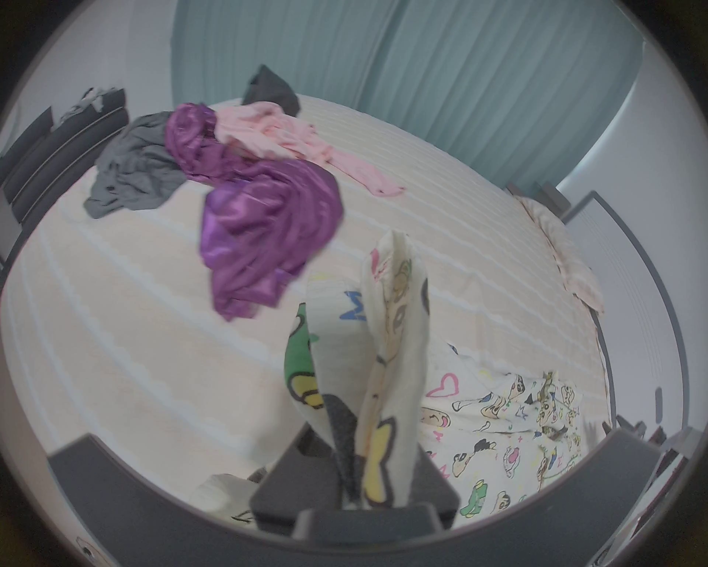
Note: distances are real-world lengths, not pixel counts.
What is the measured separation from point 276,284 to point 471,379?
0.232 meters

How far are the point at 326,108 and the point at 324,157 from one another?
628mm

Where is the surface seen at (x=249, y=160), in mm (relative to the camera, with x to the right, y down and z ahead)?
(-158, -188, 239)

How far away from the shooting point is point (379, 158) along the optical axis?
0.451m

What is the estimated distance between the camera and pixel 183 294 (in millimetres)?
153

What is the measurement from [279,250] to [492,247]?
1.505 ft

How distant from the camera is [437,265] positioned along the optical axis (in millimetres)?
285

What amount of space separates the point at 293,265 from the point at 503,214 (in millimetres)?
794

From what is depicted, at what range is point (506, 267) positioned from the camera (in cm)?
36.7

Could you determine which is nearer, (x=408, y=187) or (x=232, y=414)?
(x=232, y=414)

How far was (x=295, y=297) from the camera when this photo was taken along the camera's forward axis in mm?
191

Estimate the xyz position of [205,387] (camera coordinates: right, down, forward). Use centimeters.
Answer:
(-12.2, 8.6, 12.2)

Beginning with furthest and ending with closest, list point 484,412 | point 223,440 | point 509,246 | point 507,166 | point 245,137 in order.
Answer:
1. point 507,166
2. point 509,246
3. point 245,137
4. point 484,412
5. point 223,440

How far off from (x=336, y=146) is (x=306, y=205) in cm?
34.2

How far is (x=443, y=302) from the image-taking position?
24.8 centimetres

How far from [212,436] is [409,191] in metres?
0.497

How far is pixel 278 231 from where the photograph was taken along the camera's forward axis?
0.581ft

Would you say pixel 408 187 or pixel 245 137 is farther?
pixel 408 187

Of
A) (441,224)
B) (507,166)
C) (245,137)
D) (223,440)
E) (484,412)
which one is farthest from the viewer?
(507,166)

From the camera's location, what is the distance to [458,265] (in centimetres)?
30.3

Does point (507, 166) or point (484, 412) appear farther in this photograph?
point (507, 166)

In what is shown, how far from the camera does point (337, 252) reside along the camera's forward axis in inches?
9.41

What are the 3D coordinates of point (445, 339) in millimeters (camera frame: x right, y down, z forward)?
(116, 69, 219)
